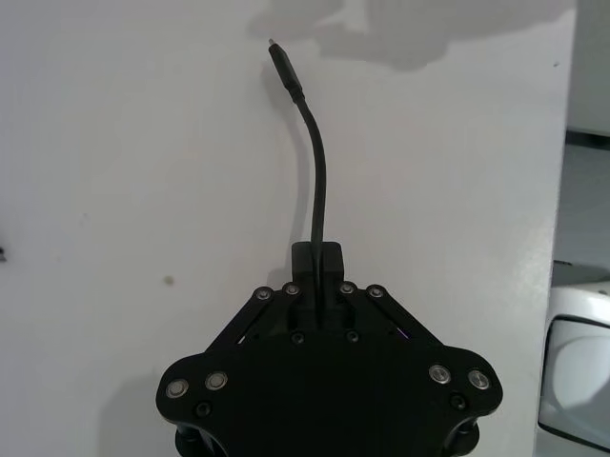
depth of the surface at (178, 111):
9.1 in
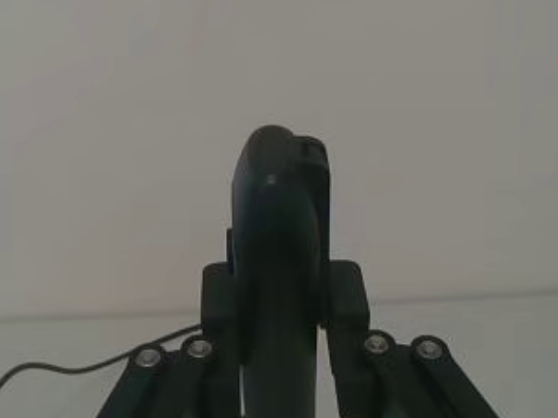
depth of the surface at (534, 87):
23.1 in
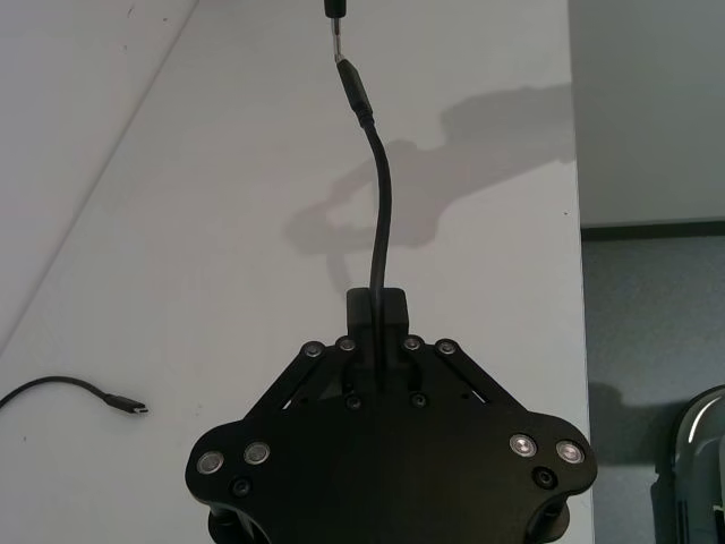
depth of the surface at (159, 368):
13.4 in
